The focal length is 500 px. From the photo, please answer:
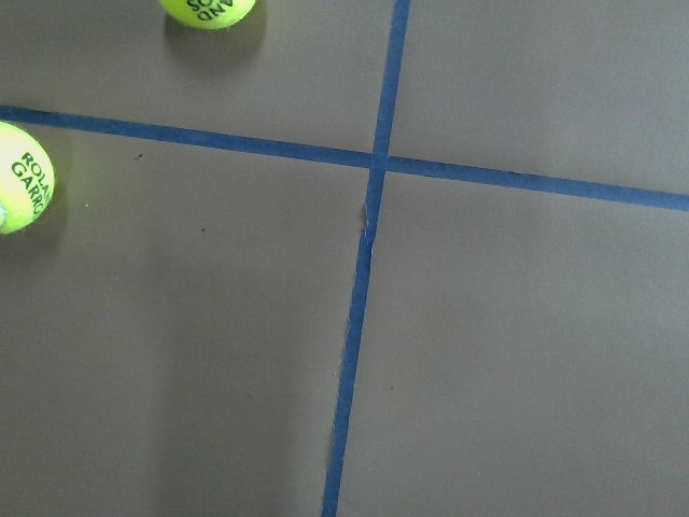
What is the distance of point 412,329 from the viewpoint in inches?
12.88

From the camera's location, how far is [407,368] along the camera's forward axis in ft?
1.075

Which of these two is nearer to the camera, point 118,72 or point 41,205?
point 41,205

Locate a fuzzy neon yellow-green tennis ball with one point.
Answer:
(209,10)

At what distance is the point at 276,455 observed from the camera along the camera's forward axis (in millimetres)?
332

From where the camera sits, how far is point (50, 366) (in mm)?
337

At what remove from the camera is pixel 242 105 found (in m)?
0.329

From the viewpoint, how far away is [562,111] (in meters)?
0.321

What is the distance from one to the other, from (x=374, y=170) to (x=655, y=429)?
24.8cm

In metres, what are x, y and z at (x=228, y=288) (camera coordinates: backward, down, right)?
(-0.331, 0.021, -0.078)

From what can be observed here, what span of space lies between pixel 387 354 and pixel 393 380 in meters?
0.018

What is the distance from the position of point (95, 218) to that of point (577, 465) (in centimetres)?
35.8

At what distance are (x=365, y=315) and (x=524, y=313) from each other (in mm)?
104

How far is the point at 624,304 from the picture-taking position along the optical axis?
12.66 inches

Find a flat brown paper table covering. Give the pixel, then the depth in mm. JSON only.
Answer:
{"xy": [516, 355], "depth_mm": 325}

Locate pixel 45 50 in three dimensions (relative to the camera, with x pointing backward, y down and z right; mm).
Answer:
(-334, -139, -202)

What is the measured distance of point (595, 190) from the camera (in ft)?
1.053
